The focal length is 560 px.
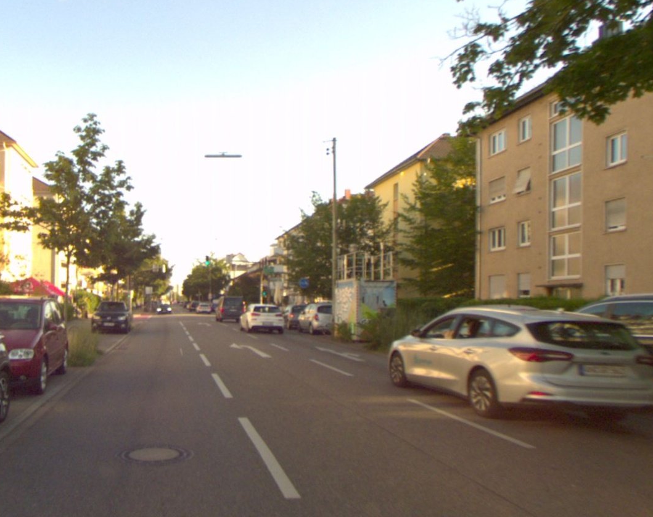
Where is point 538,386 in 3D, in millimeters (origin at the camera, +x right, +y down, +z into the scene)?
(2224, 1477, 7220)

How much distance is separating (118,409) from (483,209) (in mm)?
32357

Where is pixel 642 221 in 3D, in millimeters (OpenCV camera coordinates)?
(11548, -1260, 26803)

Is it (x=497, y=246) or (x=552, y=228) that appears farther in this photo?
(x=497, y=246)

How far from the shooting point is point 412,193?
155 feet

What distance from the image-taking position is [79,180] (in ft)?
47.5

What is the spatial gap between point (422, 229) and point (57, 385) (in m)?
37.5

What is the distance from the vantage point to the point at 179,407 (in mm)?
8593

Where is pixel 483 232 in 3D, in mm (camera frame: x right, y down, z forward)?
(8415, -1366, 37587)

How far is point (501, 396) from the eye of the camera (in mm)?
7791

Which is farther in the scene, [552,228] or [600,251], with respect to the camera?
[552,228]

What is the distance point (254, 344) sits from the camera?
22640mm

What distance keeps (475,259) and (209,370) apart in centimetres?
2784

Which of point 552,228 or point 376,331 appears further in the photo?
point 552,228

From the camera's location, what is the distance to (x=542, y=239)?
1281 inches

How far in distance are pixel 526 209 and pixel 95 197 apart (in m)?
25.6

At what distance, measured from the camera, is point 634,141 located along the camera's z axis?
90.2 feet

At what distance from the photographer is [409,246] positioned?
47.3 metres

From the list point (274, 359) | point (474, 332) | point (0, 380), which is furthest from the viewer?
point (274, 359)

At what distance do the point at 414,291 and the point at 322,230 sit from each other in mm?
8281

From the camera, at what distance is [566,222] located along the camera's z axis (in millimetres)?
31281

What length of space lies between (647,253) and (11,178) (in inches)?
1593

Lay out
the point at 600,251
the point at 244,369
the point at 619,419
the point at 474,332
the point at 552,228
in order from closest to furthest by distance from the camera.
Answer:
the point at 619,419 → the point at 474,332 → the point at 244,369 → the point at 600,251 → the point at 552,228
